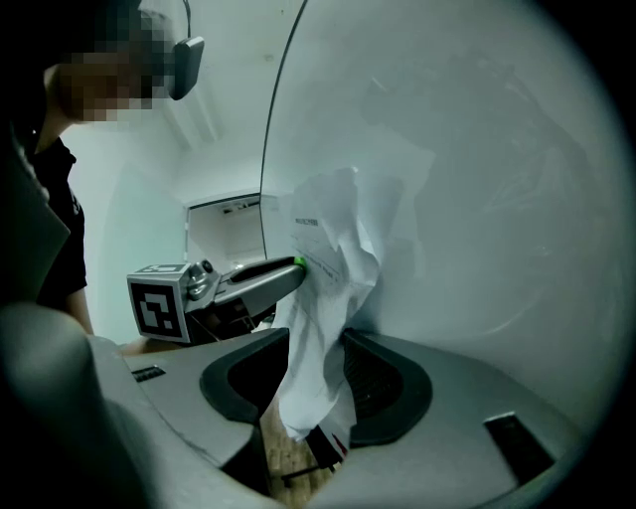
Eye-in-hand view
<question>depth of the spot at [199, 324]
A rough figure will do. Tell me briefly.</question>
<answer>Somewhere near 0.11 meters.</answer>
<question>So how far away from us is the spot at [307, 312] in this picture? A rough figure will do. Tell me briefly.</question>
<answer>0.18 meters.</answer>
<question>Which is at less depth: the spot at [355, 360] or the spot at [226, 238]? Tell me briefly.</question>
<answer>Looks like the spot at [355, 360].</answer>
